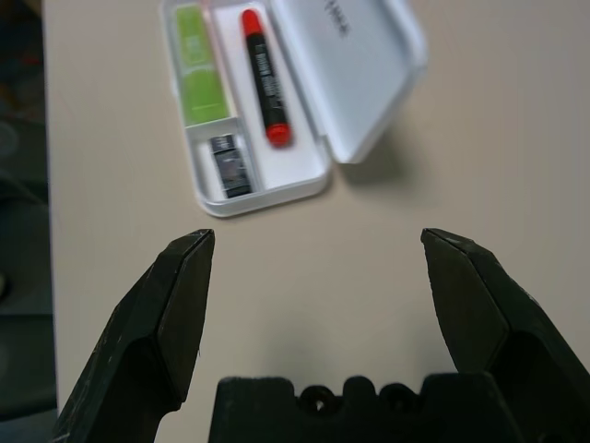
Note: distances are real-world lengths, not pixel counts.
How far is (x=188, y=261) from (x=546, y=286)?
22.1 cm

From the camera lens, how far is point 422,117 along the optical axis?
0.888 feet

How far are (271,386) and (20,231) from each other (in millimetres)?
1380

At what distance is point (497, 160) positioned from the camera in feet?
0.840

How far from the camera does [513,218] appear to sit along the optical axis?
0.780 ft

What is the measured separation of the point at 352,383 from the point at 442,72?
0.293 meters

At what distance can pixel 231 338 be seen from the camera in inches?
8.15

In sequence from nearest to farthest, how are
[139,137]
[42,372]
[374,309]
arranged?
[374,309] < [139,137] < [42,372]

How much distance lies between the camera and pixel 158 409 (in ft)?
0.282

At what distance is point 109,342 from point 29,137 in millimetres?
468

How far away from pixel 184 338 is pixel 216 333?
0.119m

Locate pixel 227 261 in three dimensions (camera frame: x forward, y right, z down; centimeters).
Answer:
(22.5, -3.9, 2.5)

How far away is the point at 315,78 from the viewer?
248 millimetres

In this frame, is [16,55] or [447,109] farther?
[16,55]

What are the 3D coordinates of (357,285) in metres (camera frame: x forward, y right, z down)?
(0.219, 0.041, 0.039)

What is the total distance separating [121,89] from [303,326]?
22.5 centimetres

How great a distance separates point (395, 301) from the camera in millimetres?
216

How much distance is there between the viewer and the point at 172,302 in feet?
0.288

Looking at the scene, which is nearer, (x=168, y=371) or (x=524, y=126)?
(x=168, y=371)

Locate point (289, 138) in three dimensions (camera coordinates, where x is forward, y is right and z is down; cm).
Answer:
(24.7, 0.0, -5.5)

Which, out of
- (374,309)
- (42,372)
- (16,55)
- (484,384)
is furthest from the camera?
(16,55)

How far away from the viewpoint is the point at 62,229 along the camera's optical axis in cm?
23.4
